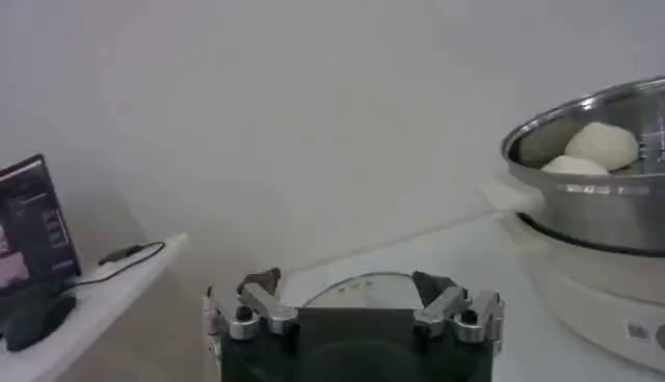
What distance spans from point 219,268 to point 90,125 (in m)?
0.434

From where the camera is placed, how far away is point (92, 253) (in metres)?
0.868

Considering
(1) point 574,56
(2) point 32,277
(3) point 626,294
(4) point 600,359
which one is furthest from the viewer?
(2) point 32,277

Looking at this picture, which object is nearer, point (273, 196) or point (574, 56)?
point (574, 56)

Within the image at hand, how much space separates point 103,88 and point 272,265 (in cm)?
53.5

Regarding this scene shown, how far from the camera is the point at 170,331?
93.2 cm

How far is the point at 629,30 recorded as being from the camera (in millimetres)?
573

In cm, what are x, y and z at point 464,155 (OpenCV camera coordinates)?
(27.1, -7.3, 68.7)

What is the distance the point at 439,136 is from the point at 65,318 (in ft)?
2.281

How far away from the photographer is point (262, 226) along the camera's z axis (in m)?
0.795

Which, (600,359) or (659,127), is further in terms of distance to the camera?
(659,127)

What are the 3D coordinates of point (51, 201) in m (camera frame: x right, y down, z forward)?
(-0.552, 0.021, 0.673)

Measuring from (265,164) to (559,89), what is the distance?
58.6 centimetres

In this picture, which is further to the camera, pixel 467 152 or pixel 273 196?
pixel 273 196

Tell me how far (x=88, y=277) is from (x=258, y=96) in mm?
470

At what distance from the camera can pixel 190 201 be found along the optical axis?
79.1 cm

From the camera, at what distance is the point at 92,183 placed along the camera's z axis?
80.2 cm

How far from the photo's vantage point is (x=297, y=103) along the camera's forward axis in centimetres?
68.9

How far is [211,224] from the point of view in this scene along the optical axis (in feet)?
2.646

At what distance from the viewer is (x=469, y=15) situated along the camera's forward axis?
597 millimetres

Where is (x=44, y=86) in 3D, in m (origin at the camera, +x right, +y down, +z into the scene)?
(-0.618, -0.226, 0.735)

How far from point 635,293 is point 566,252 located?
0.059 meters

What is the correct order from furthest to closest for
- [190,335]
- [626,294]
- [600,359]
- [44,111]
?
[190,335] > [44,111] > [600,359] > [626,294]
